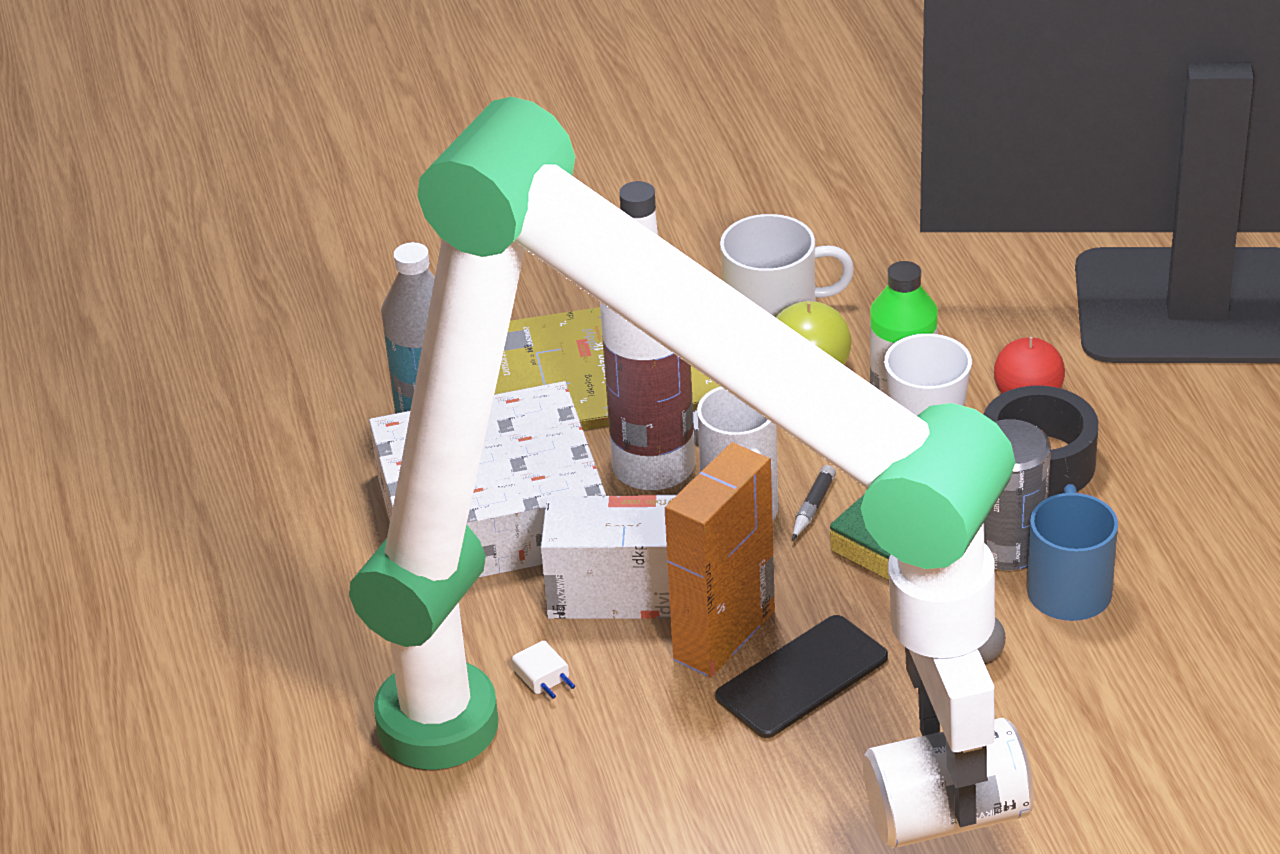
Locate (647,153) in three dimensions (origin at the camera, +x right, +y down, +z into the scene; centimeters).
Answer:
(0.8, -28.3, 296.0)

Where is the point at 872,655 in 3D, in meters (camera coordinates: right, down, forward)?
(0.193, 0.190, 2.376)

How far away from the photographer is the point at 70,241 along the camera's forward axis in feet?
9.488

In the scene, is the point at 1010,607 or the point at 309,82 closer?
the point at 1010,607

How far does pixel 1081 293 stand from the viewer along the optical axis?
2.729 meters

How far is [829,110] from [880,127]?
0.204ft

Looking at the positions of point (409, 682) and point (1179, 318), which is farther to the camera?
point (1179, 318)

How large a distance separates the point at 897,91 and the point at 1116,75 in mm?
498

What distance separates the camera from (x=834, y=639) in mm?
2392

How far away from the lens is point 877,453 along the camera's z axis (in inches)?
73.70

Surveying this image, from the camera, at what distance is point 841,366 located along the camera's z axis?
1896 millimetres

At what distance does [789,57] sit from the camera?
3.084 m

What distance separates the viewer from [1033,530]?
2377mm

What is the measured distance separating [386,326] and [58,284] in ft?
1.516

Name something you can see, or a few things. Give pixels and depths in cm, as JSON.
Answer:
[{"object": "marker", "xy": [814, 499], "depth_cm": 251.9}, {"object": "can", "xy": [928, 788], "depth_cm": 205.0}]

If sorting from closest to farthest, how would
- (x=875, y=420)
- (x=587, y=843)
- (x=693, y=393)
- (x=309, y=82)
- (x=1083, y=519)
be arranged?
(x=875, y=420) → (x=587, y=843) → (x=1083, y=519) → (x=693, y=393) → (x=309, y=82)

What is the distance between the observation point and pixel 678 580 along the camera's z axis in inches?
91.57

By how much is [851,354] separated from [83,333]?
2.443 feet
